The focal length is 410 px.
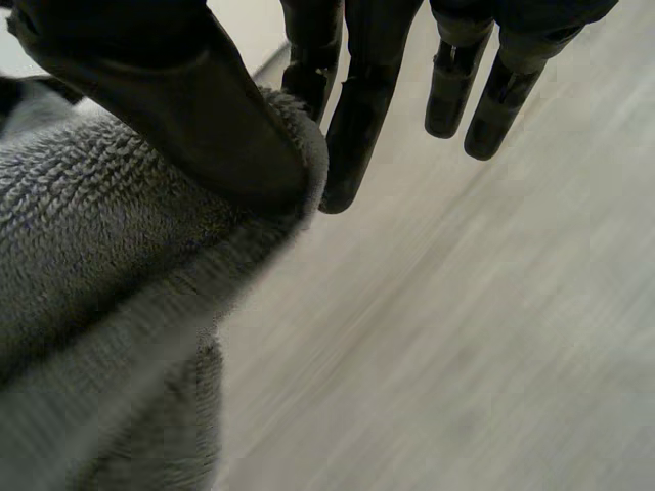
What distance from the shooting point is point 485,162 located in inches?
26.05

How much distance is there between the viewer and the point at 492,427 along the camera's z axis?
506mm

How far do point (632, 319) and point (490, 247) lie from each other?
0.19 meters

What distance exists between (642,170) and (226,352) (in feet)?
2.26

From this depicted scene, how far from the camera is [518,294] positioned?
56.2cm

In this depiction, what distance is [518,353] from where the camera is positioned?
53.1 cm

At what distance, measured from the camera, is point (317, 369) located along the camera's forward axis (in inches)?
23.89

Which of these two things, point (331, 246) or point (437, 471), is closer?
point (437, 471)

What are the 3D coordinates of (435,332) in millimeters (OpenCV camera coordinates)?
(159, 130, 575)

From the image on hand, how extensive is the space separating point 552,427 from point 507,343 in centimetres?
10.9

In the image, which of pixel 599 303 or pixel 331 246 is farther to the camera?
pixel 331 246

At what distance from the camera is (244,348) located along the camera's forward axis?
2.165 feet

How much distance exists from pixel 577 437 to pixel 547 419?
3.5cm

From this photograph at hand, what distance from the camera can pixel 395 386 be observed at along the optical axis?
1.844 ft

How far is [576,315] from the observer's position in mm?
527

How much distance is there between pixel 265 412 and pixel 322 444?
10.1cm

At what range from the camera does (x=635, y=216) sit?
1.817 ft

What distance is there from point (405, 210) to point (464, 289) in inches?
6.46

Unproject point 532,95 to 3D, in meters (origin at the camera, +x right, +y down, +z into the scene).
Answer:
(0.358, -0.251, 0.685)

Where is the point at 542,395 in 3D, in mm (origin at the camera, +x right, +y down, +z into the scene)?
(275, 193, 502)
